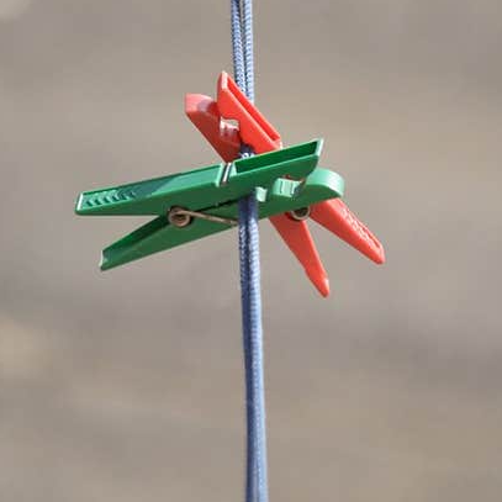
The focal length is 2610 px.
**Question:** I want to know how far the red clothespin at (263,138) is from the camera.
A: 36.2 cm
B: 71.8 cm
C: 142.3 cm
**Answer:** B

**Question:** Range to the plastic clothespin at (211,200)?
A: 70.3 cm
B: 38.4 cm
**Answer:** A

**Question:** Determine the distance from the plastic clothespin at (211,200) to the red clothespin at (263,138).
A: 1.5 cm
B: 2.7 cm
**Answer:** B

